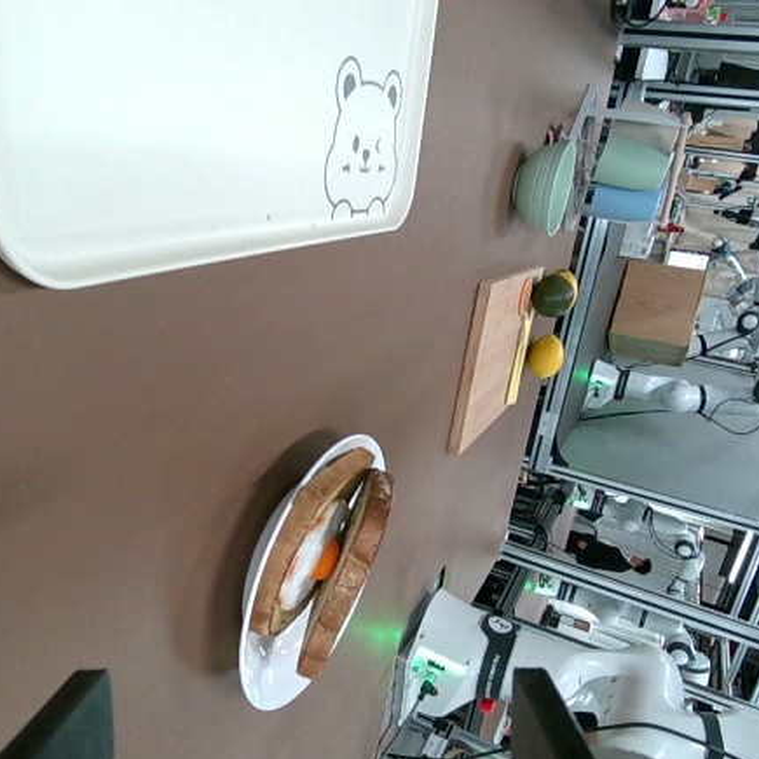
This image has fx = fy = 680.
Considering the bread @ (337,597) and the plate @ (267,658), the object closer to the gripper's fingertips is the bread.
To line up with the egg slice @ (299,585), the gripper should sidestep left.
